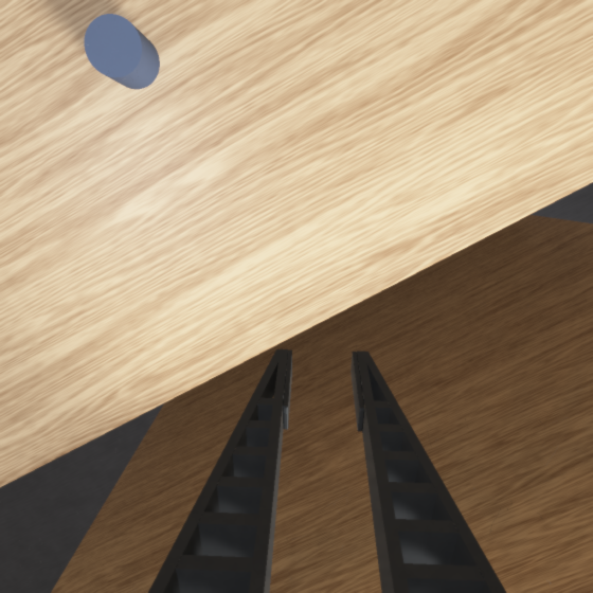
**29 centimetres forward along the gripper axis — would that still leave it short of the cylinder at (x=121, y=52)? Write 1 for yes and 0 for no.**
0

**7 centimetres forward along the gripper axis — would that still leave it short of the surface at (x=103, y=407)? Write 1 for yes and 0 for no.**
1

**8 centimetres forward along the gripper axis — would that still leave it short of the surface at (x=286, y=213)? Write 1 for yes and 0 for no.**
1

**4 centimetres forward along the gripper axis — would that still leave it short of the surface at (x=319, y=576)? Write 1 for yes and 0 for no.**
1

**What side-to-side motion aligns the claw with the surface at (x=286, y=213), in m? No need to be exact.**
left: 0.02 metres

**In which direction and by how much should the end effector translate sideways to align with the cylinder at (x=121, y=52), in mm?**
left: 120 millimetres

